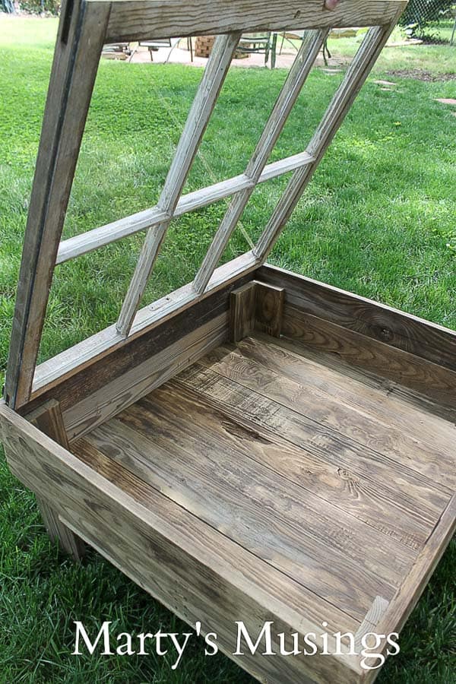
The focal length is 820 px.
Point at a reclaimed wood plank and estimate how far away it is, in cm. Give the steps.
Location: (254, 507)
Edges: (109, 422), (394, 591)
Size in the image = sqrt((394 - 109)^2 + (591 - 422)^2) = 331 px
Actual size: about 58.0 cm
Depth = focal length * actual size / size in the image = 820 * 58.0 / 331 = 143.7 cm
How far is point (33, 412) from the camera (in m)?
1.351
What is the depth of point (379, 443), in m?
1.567
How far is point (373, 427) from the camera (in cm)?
160.2
